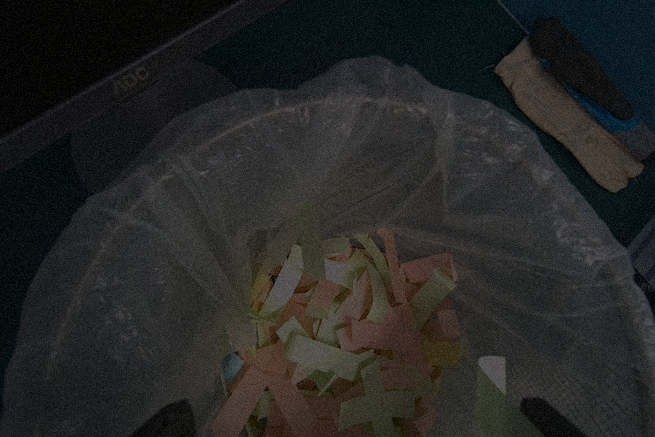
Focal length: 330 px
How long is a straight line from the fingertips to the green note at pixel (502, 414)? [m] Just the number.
0.043
